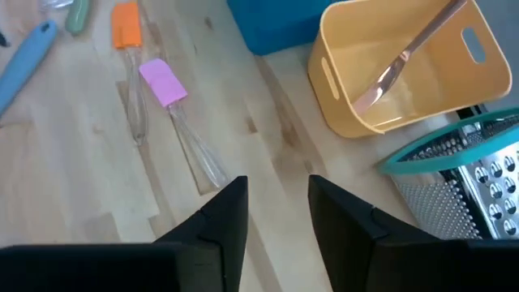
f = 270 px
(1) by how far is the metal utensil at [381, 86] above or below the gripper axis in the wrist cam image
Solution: up 10 mm
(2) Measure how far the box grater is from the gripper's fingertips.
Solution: roughly 192 mm
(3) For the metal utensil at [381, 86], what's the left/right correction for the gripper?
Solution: right 137 mm
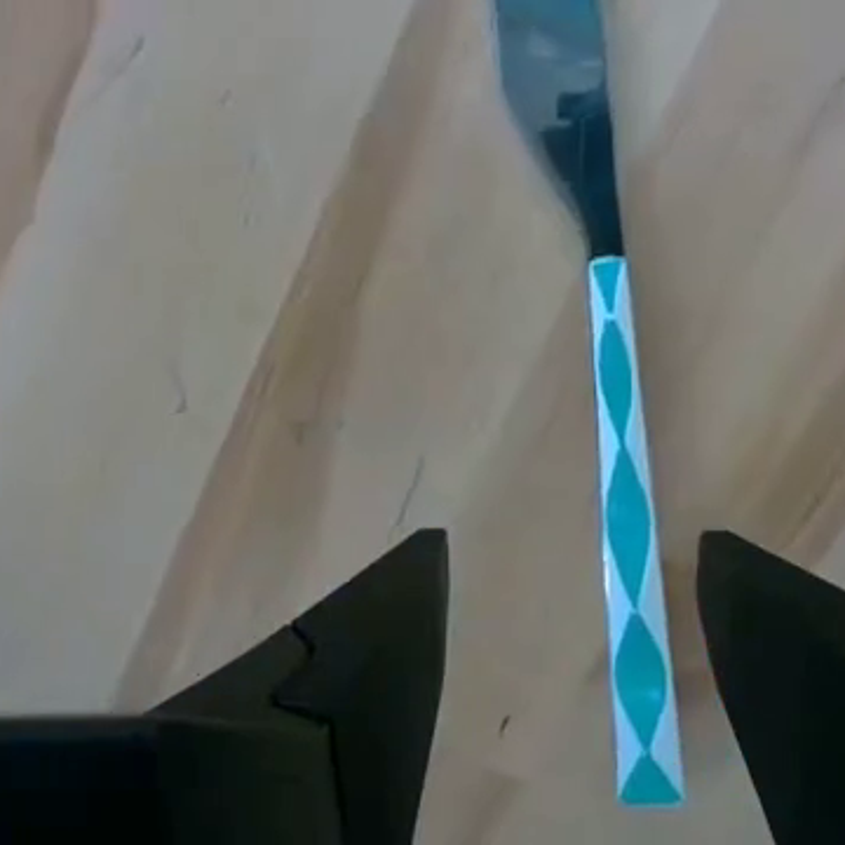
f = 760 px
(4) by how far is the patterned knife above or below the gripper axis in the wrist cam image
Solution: up 74 mm
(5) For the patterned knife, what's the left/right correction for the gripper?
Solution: left 3 mm
